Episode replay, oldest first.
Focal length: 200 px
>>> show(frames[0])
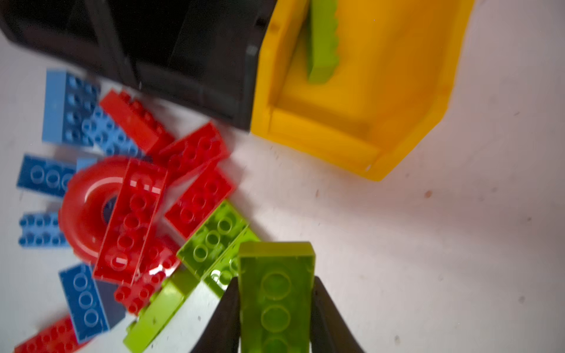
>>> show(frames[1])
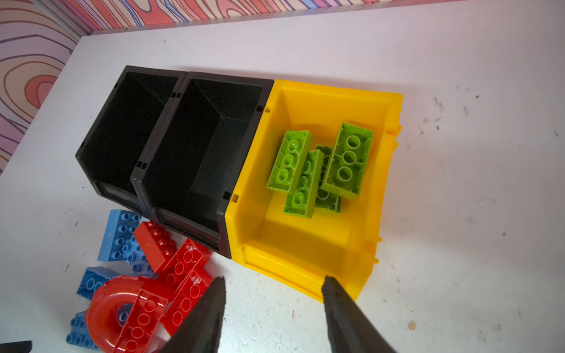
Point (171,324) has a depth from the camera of 9 inches.
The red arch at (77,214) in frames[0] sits 7 inches from the camera.
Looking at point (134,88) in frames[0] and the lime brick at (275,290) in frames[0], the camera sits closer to the lime brick at (275,290) in frames[0].
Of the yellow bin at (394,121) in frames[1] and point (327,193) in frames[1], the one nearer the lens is the yellow bin at (394,121) in frames[1].
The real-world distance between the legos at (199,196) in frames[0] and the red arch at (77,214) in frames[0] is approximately 4 inches.
